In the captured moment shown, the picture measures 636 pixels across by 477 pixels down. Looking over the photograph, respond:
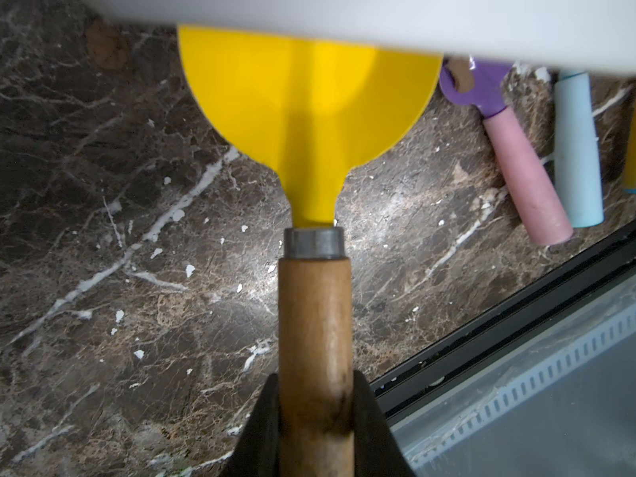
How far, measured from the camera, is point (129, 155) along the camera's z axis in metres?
0.15

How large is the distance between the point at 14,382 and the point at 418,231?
297 mm

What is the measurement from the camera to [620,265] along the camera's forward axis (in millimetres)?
274

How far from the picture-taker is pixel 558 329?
0.27 metres

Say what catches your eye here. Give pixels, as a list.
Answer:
- hand trowel [306, 95]

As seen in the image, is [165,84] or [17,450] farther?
[17,450]

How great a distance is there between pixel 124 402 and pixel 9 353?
7.6cm

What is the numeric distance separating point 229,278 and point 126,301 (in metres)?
0.07

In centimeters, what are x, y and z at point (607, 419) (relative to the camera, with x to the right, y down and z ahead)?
(35.3, 20.7, 34.4)

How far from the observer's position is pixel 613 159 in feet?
0.77

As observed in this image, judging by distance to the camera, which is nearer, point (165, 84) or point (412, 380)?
point (165, 84)

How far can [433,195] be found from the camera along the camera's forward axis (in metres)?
0.20

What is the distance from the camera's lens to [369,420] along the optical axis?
0.07m

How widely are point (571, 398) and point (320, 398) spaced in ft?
1.30

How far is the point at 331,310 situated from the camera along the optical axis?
71 millimetres

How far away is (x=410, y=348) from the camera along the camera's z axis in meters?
0.24

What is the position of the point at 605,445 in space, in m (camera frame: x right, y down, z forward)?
(0.366, 0.247, 0.360)

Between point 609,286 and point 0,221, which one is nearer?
point 0,221
